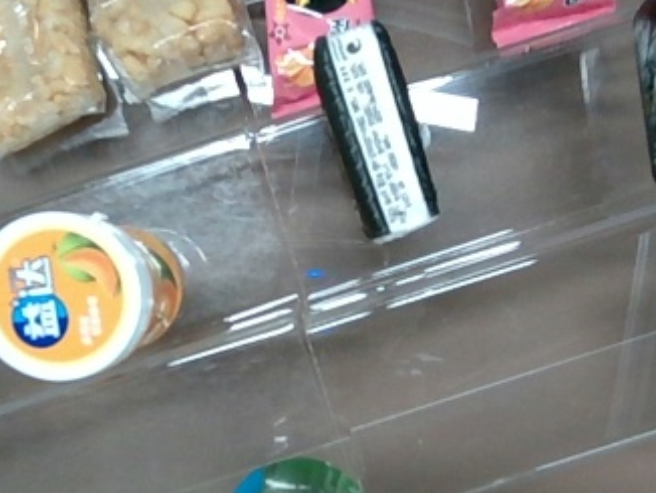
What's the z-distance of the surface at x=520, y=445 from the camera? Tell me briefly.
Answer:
The surface at x=520, y=445 appears at a camera distance of 16.1 in.
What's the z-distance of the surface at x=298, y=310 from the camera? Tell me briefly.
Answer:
The surface at x=298, y=310 appears at a camera distance of 16.2 in.
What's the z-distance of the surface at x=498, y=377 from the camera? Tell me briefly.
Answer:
The surface at x=498, y=377 appears at a camera distance of 16.2 in.
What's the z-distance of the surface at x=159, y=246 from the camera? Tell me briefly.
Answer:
The surface at x=159, y=246 appears at a camera distance of 12.7 in.
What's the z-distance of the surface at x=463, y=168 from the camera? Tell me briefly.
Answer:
The surface at x=463, y=168 appears at a camera distance of 16.4 in.
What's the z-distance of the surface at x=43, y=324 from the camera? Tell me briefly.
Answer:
The surface at x=43, y=324 appears at a camera distance of 9.7 in.
